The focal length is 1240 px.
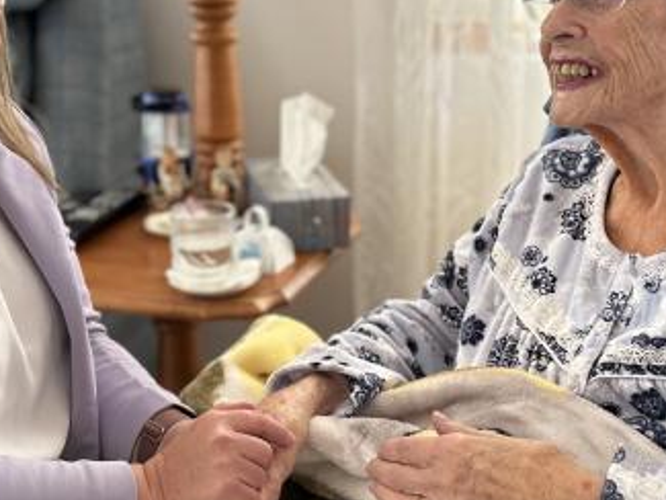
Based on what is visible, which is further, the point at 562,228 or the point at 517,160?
the point at 517,160

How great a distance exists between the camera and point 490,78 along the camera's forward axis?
2.04 m

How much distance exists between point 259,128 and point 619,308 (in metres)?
1.37

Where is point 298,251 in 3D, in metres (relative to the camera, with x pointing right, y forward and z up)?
(-0.05, 1.94, 0.00)

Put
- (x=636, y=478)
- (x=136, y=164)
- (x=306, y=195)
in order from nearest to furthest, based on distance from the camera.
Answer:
(x=636, y=478)
(x=306, y=195)
(x=136, y=164)

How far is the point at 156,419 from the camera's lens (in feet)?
4.24

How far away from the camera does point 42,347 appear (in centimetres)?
121

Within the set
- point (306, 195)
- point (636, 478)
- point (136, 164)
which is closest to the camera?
point (636, 478)

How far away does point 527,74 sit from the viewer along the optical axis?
2052mm

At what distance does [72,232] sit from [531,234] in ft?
2.90

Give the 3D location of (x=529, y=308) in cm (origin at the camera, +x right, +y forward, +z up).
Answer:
(21, 130, -6)

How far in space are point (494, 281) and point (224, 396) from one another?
0.32 m

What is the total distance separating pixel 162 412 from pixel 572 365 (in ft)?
1.40

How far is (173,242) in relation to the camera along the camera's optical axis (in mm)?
1772

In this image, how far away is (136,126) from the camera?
237 cm

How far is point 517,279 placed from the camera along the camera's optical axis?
133 centimetres

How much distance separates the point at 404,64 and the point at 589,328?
942mm

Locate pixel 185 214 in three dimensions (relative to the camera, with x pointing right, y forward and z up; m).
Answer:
(-0.21, 1.76, 0.05)

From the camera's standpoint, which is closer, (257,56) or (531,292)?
(531,292)

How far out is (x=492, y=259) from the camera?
137 cm

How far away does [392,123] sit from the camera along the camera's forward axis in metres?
2.17

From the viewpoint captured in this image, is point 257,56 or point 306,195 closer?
point 306,195

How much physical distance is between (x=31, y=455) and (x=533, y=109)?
117 cm
